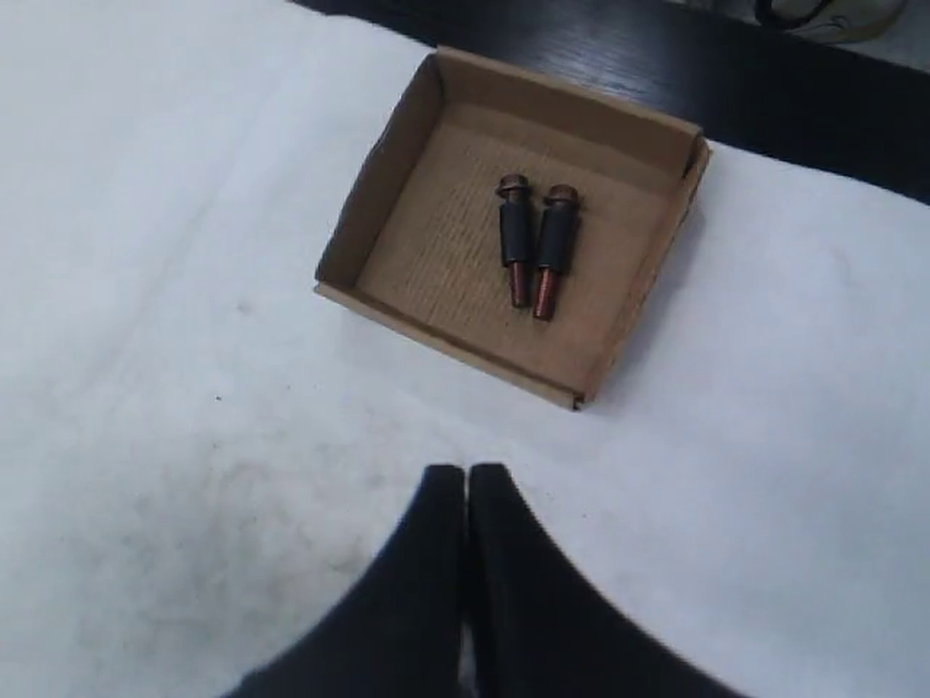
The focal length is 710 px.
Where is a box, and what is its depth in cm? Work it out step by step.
Position in the image: (449, 342)
Edges: (449, 355), (571, 85)
Size in the image = √((571 - 449)² + (355 - 85)²) = 296 px
Actual size ≈ 15.3 cm
Depth = focal length × actual size / size in the image = 710 × 15.3 / 296 = 36.7 cm
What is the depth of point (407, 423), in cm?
39.2
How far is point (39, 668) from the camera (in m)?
0.400
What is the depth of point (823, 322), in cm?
36.2
